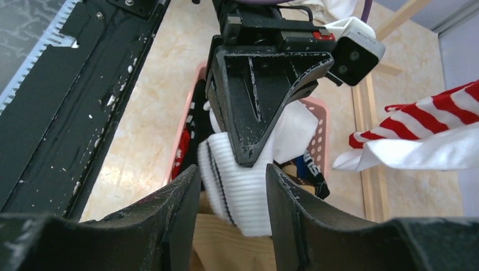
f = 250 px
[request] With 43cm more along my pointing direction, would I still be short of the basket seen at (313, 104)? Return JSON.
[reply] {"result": false}
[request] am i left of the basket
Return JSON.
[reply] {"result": true}
